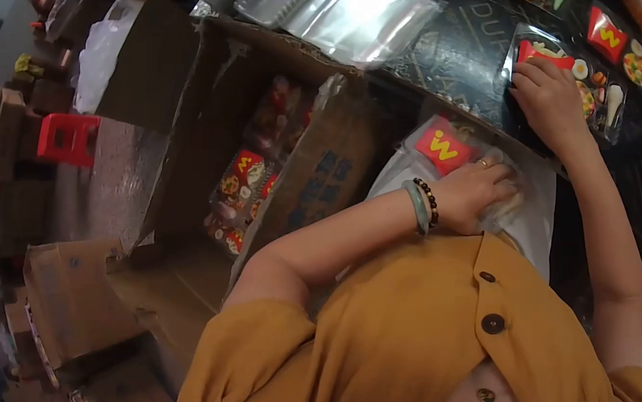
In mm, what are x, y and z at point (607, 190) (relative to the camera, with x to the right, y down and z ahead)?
(314, -14, 213)

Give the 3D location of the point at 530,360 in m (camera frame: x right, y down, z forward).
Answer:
(0.147, 0.119, 0.152)

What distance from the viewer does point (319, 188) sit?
479 millimetres

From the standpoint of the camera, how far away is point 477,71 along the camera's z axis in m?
0.33

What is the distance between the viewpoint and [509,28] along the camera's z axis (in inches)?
12.23

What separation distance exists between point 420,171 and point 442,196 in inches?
4.16

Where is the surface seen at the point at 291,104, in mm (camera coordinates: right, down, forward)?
(-85, -255, 761)

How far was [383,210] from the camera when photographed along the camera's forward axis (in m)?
0.32

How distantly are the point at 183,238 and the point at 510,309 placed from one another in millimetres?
802

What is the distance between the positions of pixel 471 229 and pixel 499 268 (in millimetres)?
69

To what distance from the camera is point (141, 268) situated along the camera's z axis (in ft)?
2.01

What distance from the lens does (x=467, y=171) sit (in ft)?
1.15

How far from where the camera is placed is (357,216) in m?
0.32

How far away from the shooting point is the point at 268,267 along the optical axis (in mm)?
310

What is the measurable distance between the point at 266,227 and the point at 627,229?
0.47 m

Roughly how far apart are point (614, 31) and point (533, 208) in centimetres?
33.5

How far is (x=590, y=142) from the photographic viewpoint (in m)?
0.22
